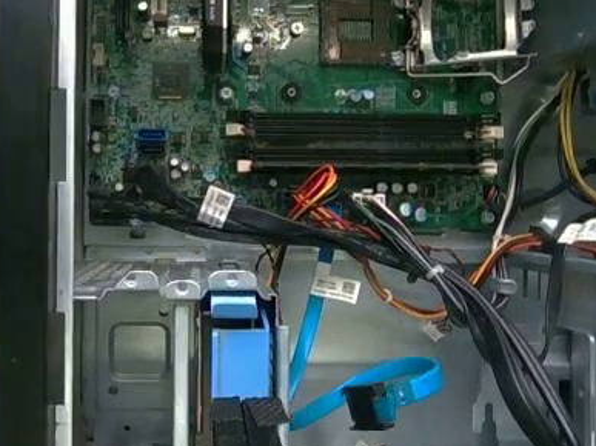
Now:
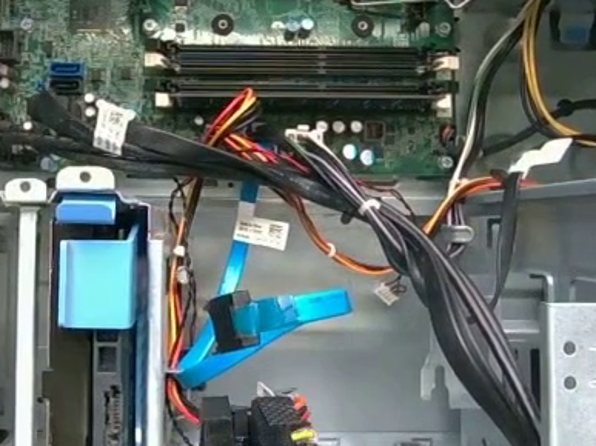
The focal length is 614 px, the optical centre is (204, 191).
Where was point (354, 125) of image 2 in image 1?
[411, 186]
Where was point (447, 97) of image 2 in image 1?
[493, 164]
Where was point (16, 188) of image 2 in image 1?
[174, 288]
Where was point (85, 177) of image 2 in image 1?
[232, 279]
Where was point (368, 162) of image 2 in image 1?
[422, 218]
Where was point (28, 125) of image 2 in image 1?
[120, 186]
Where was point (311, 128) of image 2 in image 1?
[374, 191]
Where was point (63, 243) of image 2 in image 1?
[215, 333]
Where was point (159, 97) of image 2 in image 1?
[241, 164]
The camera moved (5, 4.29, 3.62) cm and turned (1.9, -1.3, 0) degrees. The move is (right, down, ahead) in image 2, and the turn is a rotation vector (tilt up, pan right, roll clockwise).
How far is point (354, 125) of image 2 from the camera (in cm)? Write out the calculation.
In image 1: (411, 186)
Lens distortion: small
With the camera's turn undone = (411, 186) rotated by (-1.9, 1.3, 0) degrees = (427, 206)
Parallax in y = 206 - 125 = 81 px
Pixels from centre = 206 - 191 = 15 px
Depth = (focal length * move down - pixels from centre * move ahead) / parallax = (614 * 4.29 - 15 * 3.62) / 81 = (2634.06 - 54.3) / 81 = 2579.76 / 81 = 31.8 cm
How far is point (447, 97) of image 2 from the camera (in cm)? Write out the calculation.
In image 1: (493, 164)
Lens distortion: small
With the camera's turn undone = (493, 164) rotated by (-1.9, 1.3, 0) degrees = (510, 184)
Parallax in y = 184 - 97 = 87 px
Pixels from centre = 184 - 191 = -7 px
Depth = (focal length * move down - pixels from centre * move ahead) / parallax = (614 * 4.29 - (-7) * 3.62) / 87 = (2634.06 - (-25.34)) / 87 = 2659.4 / 87 = 30.6 cm
